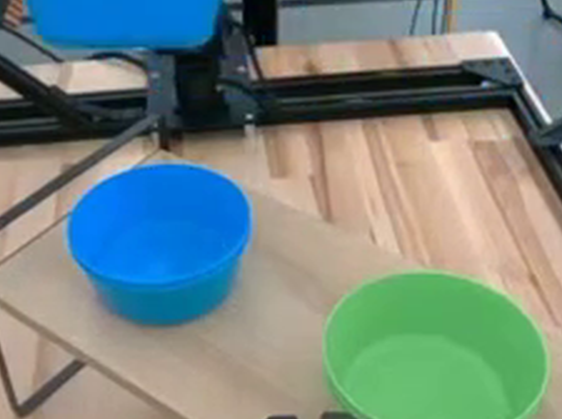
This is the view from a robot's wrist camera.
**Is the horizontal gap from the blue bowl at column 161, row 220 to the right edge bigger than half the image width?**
Yes.

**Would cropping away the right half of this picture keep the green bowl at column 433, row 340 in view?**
No.

